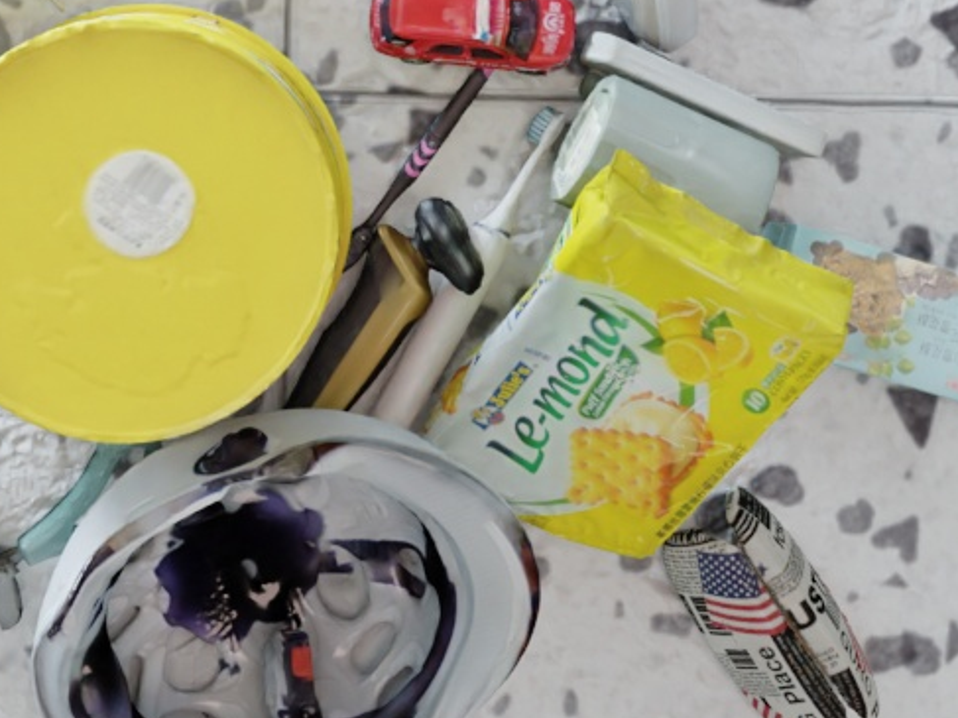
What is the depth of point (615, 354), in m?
0.965
